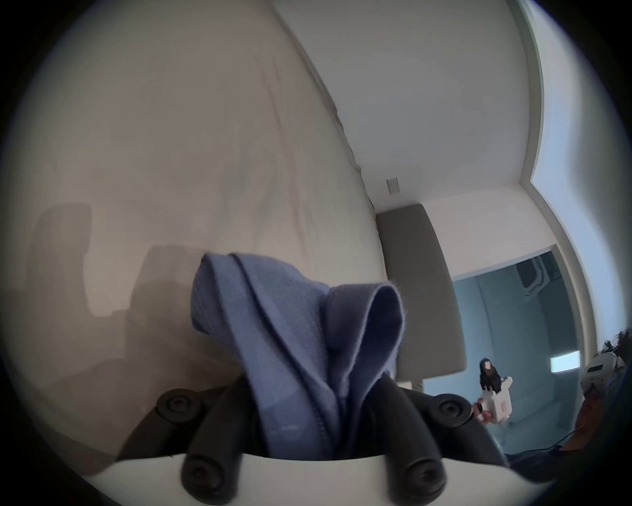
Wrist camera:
the point at x=384, y=156 distance from viewpoint (inches) ... 50.9
foreground pick, the point at x=413, y=263 vs the point at x=195, y=211 ... point at x=195, y=211
the point at x=384, y=231 camera distance (inches) ... 63.5
the point at x=408, y=379 depth value (inches) ... 35.8
estimated depth of the point at x=258, y=157 (inches) ... 8.6
the point at x=208, y=187 camera depth (inches) ... 5.6
